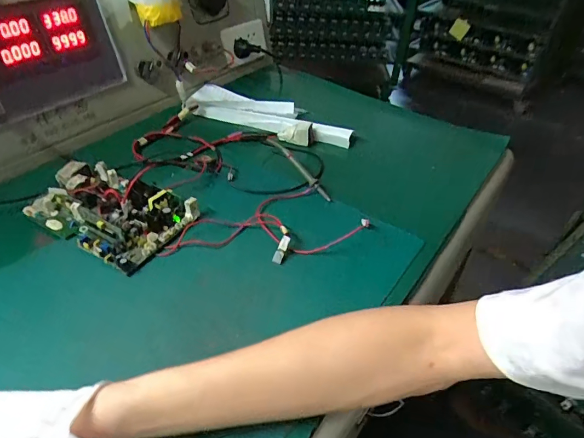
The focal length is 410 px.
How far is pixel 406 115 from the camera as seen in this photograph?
0.770 m

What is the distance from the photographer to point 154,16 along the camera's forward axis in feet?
2.255

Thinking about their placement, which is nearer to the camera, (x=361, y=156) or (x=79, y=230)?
(x=79, y=230)

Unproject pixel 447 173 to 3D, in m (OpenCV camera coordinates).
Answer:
(0.327, -0.095, 0.865)

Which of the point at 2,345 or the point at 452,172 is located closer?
the point at 2,345

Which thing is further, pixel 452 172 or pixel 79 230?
pixel 452 172

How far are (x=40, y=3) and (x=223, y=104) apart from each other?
1.022ft

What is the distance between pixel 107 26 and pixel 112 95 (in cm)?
10.9

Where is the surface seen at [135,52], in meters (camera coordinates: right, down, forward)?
(-0.277, -0.293, 0.725)

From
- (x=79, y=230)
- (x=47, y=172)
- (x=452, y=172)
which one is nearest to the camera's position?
(x=79, y=230)

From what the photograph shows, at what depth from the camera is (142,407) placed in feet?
0.907

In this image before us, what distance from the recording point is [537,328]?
265mm

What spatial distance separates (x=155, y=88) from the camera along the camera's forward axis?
0.763 metres

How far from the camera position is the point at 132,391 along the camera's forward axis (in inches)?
11.00

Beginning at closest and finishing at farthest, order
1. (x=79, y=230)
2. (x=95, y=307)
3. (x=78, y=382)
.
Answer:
(x=78, y=382)
(x=95, y=307)
(x=79, y=230)

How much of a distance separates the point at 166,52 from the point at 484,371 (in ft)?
2.409

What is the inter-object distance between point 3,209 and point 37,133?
0.468ft

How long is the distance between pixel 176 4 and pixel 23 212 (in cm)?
44.4

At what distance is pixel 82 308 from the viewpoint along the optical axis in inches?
17.43

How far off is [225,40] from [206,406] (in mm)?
805

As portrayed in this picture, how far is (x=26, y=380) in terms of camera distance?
1.276ft

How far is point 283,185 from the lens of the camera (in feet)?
2.107

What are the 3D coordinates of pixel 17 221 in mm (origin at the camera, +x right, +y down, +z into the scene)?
(-347, 3, 520)
